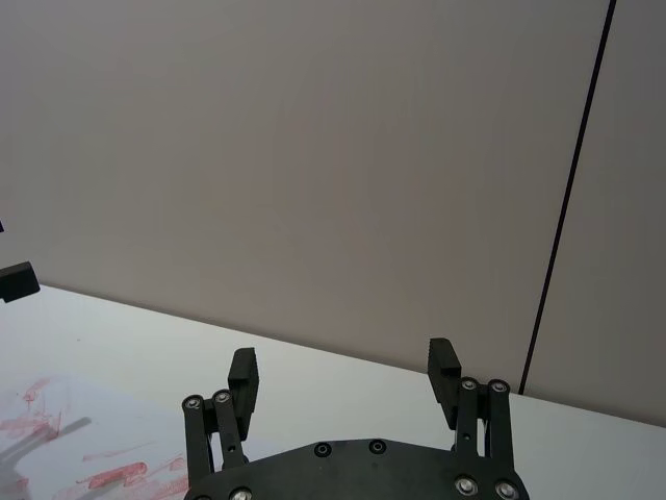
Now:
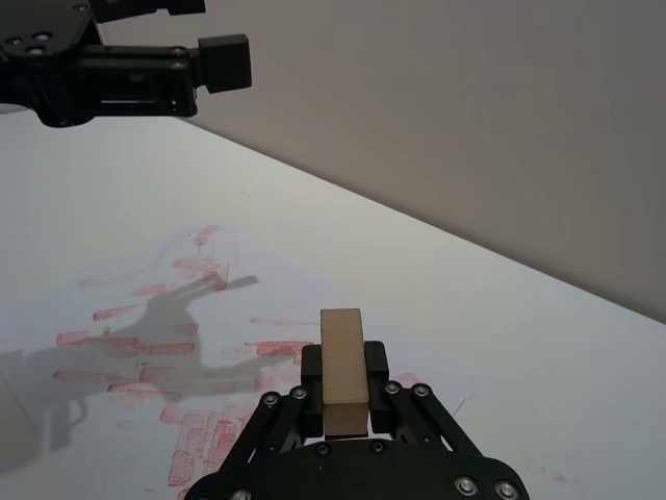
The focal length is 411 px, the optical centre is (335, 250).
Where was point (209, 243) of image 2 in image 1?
[40, 397]
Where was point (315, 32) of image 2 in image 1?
[127, 195]
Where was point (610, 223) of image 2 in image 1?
[366, 308]
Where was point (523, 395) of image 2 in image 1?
hidden
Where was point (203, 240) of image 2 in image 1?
[32, 395]
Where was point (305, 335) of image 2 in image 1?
[136, 458]
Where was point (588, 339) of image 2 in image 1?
[367, 397]
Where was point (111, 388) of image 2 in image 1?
out of view
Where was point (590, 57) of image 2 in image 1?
[320, 203]
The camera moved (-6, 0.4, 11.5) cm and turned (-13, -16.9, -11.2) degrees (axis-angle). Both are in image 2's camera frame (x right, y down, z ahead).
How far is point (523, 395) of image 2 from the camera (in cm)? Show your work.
Match in image 1: hidden, so can't triangulate
Depth ≈ 27.9 cm
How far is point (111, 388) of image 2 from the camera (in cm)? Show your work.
Match in image 1: out of view, so can't triangulate
Depth ≈ 25.8 cm
